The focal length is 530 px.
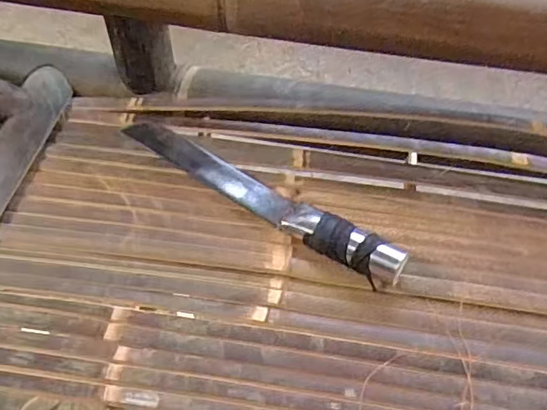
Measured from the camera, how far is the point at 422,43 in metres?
0.47

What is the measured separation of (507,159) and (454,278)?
0.524 feet

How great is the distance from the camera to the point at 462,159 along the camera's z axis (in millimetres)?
549

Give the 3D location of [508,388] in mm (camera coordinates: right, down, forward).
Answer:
(184, 144, 412)

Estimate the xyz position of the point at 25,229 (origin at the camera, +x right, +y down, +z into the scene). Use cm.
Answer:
(-23.2, 2.3, 49.3)

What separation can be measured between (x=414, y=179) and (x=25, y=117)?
41.3 cm

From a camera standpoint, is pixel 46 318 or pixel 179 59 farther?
pixel 179 59

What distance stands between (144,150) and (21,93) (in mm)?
153

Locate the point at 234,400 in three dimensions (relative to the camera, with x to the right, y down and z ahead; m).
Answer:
(-0.030, 0.149, 0.402)

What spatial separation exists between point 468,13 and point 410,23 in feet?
0.16

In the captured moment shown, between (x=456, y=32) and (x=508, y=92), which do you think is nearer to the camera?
(x=456, y=32)

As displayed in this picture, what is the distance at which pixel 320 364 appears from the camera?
1.377 ft

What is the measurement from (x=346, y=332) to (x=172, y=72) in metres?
0.35

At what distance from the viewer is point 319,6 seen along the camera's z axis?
0.47 m

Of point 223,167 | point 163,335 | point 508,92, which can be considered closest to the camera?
point 163,335

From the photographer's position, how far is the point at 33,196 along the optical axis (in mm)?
517

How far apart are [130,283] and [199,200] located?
0.335ft

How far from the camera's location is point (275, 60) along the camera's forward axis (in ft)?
3.84

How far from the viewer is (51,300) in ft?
1.48

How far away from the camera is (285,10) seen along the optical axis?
0.47 metres

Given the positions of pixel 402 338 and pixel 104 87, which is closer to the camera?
pixel 402 338

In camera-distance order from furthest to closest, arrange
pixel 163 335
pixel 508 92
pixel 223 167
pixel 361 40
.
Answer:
pixel 508 92
pixel 223 167
pixel 361 40
pixel 163 335

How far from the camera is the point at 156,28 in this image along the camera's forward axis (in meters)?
0.53
